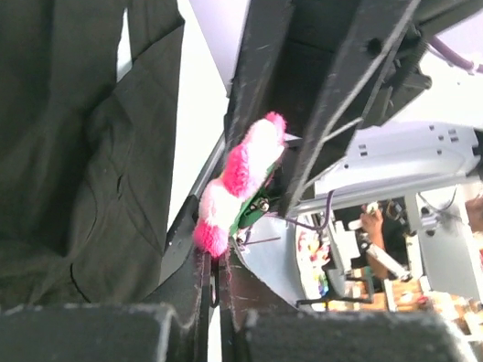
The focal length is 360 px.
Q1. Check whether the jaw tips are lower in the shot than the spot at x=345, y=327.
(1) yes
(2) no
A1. 2

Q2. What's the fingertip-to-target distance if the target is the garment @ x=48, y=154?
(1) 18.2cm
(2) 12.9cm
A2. 1

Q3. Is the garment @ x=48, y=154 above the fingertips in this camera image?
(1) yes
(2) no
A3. 1

